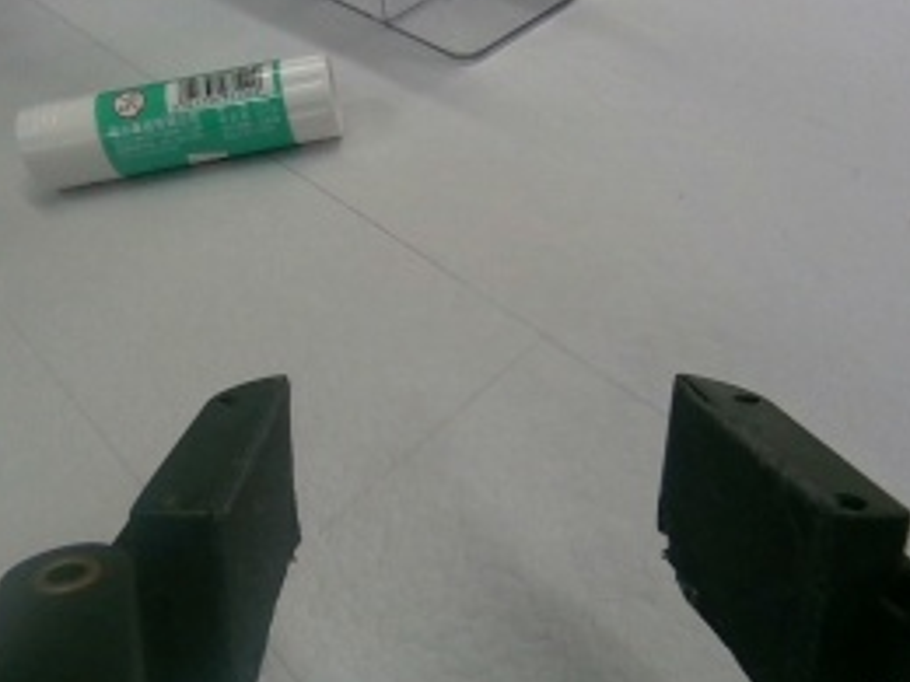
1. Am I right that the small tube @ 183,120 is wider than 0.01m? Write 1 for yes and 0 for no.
1
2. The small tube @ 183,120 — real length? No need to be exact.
The span of the small tube @ 183,120 along its longest direction is 10cm.
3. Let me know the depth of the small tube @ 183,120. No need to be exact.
The small tube @ 183,120 has a depth from the camera of 22cm.
